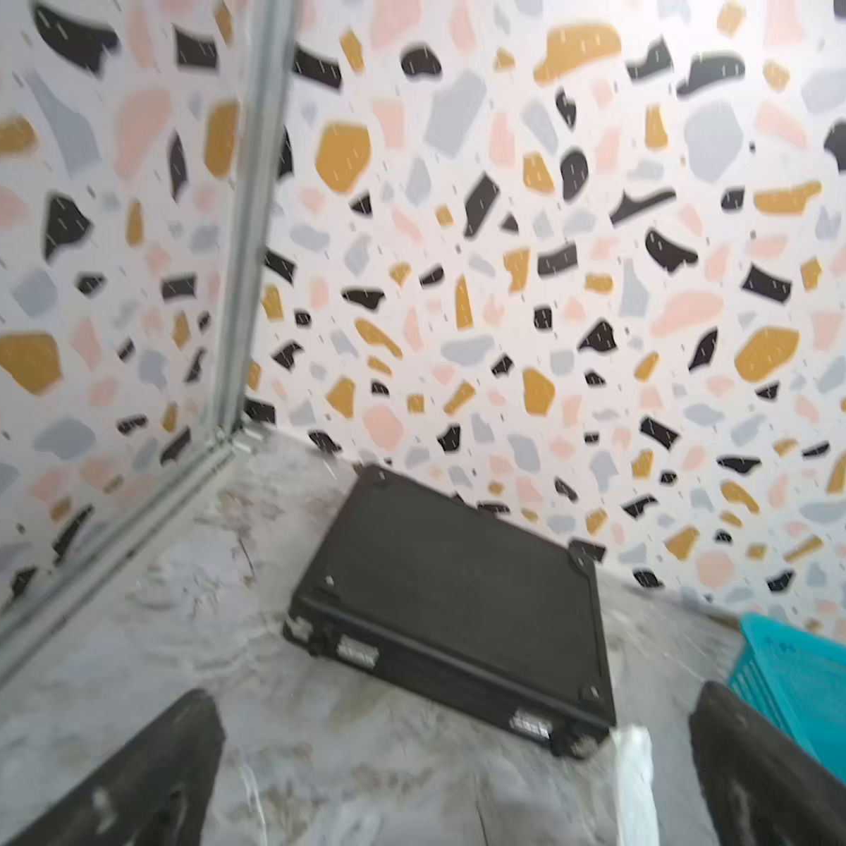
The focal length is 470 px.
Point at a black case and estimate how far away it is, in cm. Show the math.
Pixel: (437, 597)
Opposite edges: (320, 545), (607, 663)
Span in pixels = √((607 - 320)² + (663 - 545)²) = 310 px
Real span ≈ 27.7 cm
Depth = focal length · real span / span in pixels = 470 · 27.7 / 310 = 42.0 cm
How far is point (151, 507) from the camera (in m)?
0.479
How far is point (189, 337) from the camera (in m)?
0.504
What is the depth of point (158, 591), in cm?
40.0
